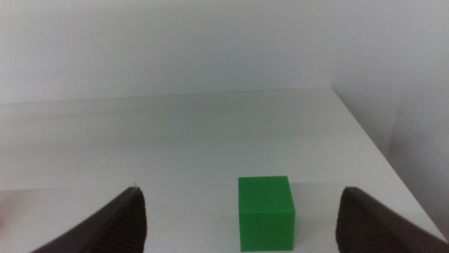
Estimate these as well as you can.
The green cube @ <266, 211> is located 17.6 cm from the end effector's fingertips.
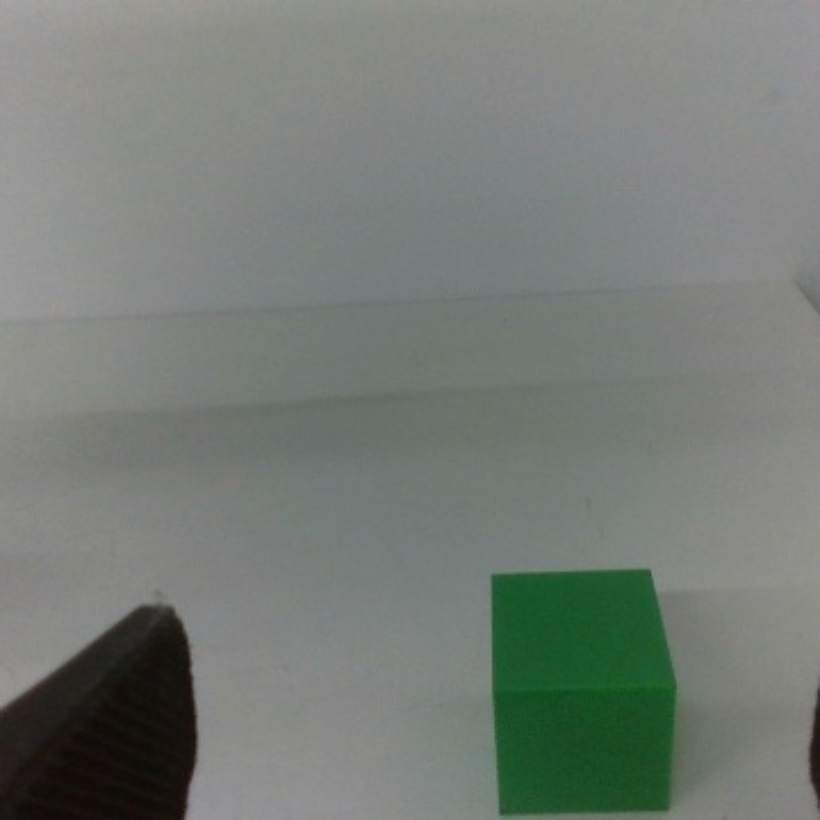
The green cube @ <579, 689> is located 17.6 cm from the end effector's fingertips.
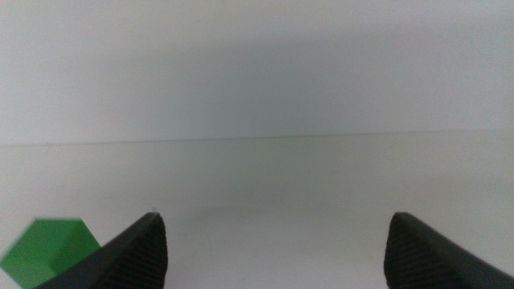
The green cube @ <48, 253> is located 27.4 cm from the end effector's fingertips.
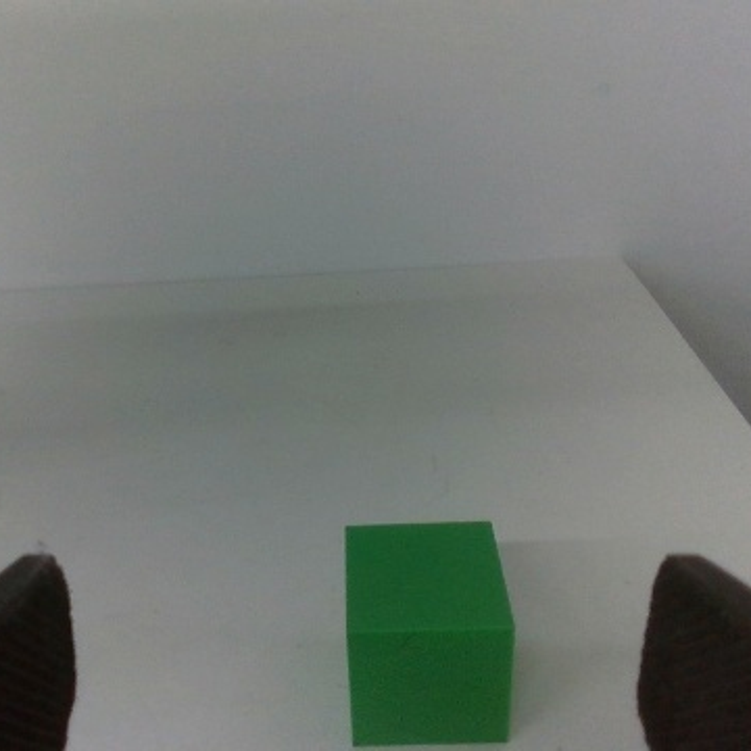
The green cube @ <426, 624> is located 17.7 cm from the end effector's fingertips.
